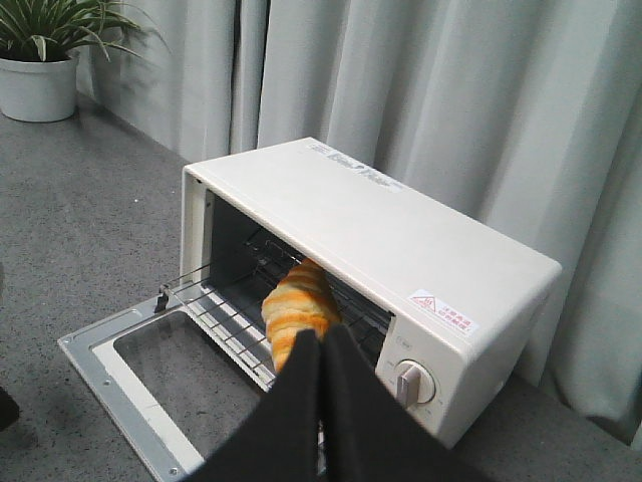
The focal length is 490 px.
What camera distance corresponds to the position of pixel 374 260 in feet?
1.442

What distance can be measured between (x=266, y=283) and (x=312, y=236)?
21.1 centimetres

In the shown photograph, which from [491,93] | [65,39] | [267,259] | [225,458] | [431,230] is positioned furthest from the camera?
[65,39]

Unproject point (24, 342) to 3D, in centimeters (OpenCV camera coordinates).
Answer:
(-33.2, 12.4, 54.8)

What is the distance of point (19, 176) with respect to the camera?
2.763 ft

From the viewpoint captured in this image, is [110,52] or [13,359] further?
[110,52]

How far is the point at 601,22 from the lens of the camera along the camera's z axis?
1.555 feet

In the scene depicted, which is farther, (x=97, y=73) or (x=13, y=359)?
(x=97, y=73)

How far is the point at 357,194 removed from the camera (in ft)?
1.793

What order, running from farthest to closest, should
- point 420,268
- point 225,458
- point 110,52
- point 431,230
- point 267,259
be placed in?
1. point 110,52
2. point 267,259
3. point 431,230
4. point 420,268
5. point 225,458

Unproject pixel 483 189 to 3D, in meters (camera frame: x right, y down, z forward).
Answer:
(0.206, -0.054, 0.643)

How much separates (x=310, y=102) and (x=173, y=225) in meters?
0.295

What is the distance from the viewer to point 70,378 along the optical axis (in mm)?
521

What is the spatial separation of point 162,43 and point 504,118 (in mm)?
675

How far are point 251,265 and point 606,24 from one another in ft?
1.565

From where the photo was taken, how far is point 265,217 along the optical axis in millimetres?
474

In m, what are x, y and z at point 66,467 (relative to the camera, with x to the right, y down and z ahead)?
(-0.229, 0.210, 0.440)

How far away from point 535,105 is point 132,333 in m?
0.515

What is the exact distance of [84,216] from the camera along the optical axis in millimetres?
776

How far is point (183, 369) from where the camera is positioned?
555 mm

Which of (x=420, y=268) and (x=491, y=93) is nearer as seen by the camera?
(x=420, y=268)

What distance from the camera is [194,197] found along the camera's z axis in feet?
1.799

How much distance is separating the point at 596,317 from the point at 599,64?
29.6 centimetres
